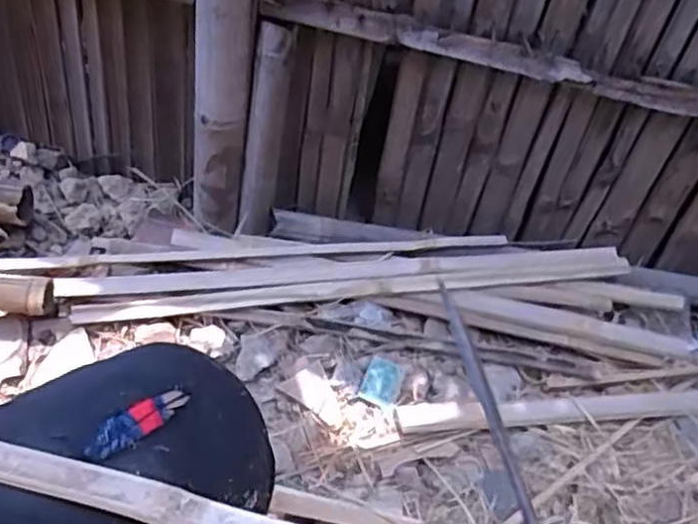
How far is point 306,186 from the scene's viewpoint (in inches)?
41.28

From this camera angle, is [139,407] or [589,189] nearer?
[139,407]

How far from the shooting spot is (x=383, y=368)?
961 mm

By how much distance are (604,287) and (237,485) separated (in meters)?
0.786

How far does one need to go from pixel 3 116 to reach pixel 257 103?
1.759 ft

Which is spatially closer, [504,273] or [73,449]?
[73,449]

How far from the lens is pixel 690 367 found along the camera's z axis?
107.6 cm

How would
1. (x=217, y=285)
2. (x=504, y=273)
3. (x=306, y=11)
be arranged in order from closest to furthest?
1. (x=306, y=11)
2. (x=217, y=285)
3. (x=504, y=273)

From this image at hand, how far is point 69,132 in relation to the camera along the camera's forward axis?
115.1 centimetres

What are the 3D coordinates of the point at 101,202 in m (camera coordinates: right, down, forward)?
(-0.394, -0.093, 1.050)

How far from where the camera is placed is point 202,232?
0.990 m

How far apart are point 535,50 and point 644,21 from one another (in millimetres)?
128

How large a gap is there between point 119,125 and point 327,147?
34.0 centimetres

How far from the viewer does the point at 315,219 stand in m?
1.030

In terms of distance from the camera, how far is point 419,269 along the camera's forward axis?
3.346 feet

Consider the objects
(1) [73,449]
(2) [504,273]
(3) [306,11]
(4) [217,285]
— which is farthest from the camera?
(2) [504,273]

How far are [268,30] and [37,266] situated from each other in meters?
0.447

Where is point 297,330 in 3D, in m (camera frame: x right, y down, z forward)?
(-0.073, 0.094, 0.958)

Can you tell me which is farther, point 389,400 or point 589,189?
point 589,189

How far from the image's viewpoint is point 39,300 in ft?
2.729

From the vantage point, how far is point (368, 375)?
0.948 meters

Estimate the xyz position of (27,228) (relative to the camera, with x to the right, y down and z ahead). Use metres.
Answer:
(-0.486, -0.049, 0.982)

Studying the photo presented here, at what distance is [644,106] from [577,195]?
162 millimetres
